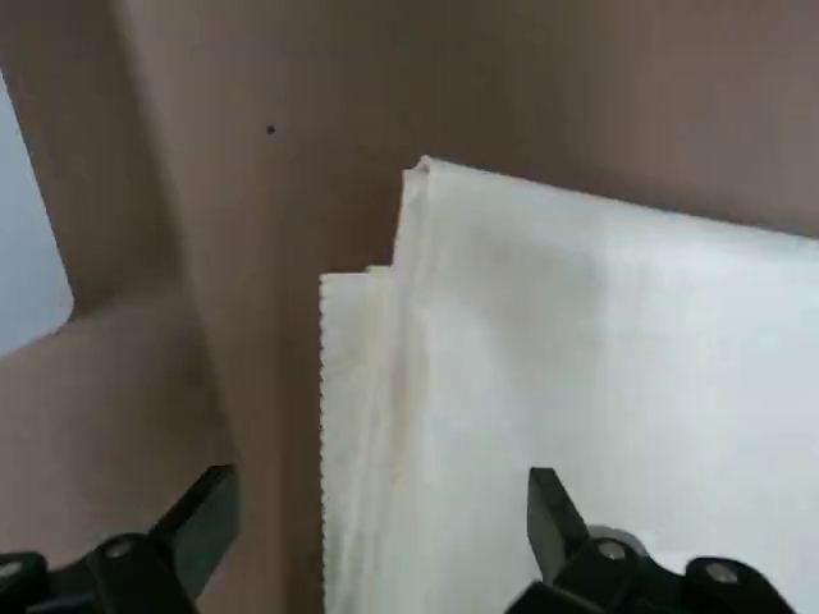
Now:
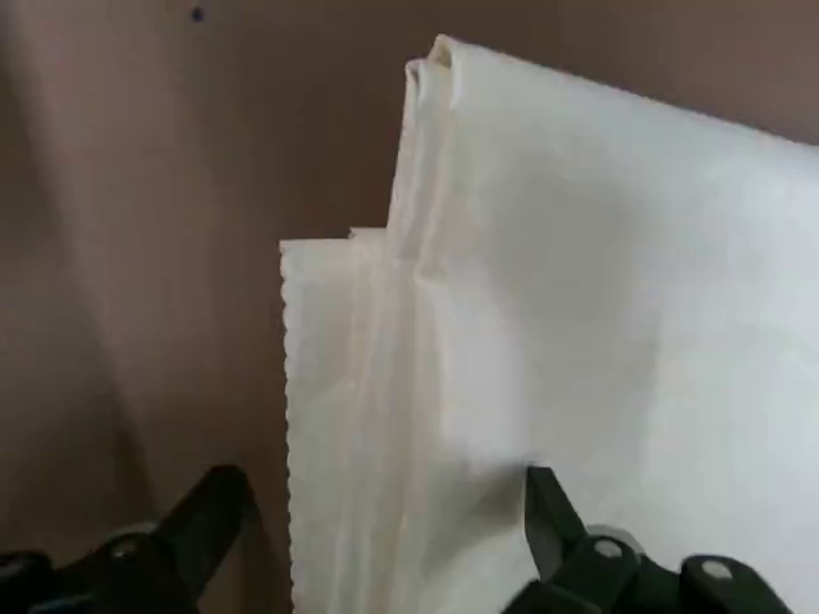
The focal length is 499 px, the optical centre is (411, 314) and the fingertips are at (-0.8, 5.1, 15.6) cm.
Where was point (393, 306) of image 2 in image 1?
[394, 326]
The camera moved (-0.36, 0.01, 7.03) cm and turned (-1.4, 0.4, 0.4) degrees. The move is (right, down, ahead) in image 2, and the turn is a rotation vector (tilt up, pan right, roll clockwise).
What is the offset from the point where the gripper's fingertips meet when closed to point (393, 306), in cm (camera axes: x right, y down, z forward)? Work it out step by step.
In image 1: (394, 326)
Lens distortion: small
Without the rotation = (394, 326) rotated by (1.4, -0.4, -0.4) degrees = (391, 314)
Shift in y = 314 - 306 = 8 px, too small to triangulate
Estimated depth ≈ 13.9 cm
Right of the camera = (x - centre x) × depth / focal length = (393 - 411) × 13.9 / 499 = -0.5 cm
Down from the camera = (y - centre y) × depth / focal length = (306 - 314) × 13.9 / 499 = -0.2 cm
Offset = (right, down, depth) - fingertips = (-0.5, -0.2, 13.9) - (-0.8, 5.1, 15.6) = (0.3, -5.3, -1.7) cm
Between the fingers? no
